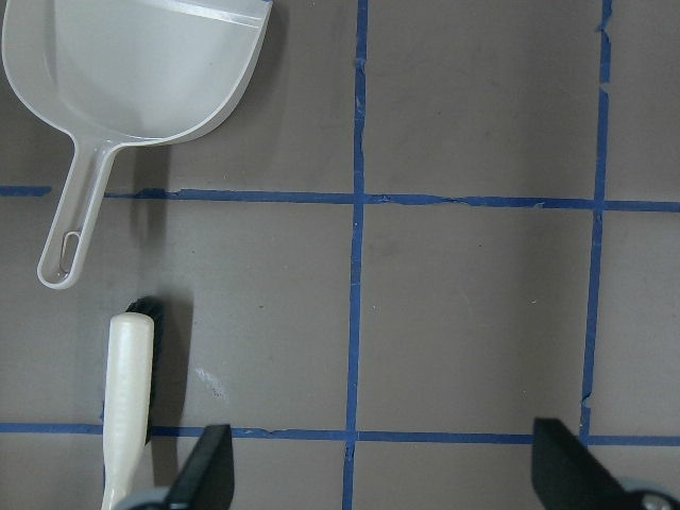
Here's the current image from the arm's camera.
> How far is the spot at (121, 320) beyond the spot at (214, 445) as seen from the camera (cm)?
30 cm
> Estimate the camera's range to the spot at (342, 281). Measure in cm.
48 cm
> Let me check the distance from the spot at (121, 320) to the spot at (610, 266). Measure in cm.
46 cm
> The spot at (581, 312) is how far from the camera (cm)?
48 cm
> The spot at (274, 66) — depth (cm)?
46 cm
> How much distance lies between the spot at (214, 445) and the spot at (342, 281), point to point (cm)?
35 cm
> dist the spot at (581, 312) to the spot at (50, 393) (cm)?
53 cm
